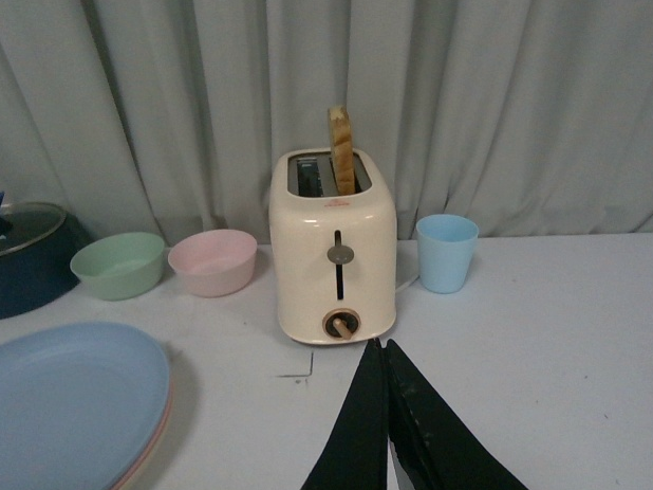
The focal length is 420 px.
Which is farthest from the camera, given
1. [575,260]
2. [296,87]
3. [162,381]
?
[575,260]

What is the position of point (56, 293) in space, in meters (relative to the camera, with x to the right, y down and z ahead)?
(-0.360, 0.065, 0.559)

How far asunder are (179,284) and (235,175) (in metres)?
0.169

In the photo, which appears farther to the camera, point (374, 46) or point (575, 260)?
point (575, 260)

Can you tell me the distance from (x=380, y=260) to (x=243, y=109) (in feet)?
0.882

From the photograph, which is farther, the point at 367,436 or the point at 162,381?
the point at 162,381

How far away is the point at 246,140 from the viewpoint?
553 mm

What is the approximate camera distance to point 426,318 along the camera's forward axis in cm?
50.2

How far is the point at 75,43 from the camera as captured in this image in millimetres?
489

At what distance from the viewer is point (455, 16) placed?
0.479m

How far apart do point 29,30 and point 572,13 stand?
62.1cm

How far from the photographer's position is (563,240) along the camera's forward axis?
642 mm

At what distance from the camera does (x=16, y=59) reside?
493 mm

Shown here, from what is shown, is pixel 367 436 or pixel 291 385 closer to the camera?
pixel 367 436

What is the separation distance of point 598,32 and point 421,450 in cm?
59.4

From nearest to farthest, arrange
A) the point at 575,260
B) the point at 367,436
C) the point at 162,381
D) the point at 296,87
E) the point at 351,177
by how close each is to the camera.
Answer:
the point at 367,436
the point at 162,381
the point at 351,177
the point at 296,87
the point at 575,260

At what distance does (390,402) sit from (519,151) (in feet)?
1.871

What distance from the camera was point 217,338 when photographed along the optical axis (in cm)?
48.3

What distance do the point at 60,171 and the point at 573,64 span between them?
67.9cm

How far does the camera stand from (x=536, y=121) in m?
0.551

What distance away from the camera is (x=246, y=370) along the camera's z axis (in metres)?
0.436

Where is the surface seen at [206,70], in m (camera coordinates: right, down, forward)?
(-0.142, -0.207, 0.502)

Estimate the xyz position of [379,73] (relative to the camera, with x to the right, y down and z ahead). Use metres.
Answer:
(0.063, -0.204, 0.502)
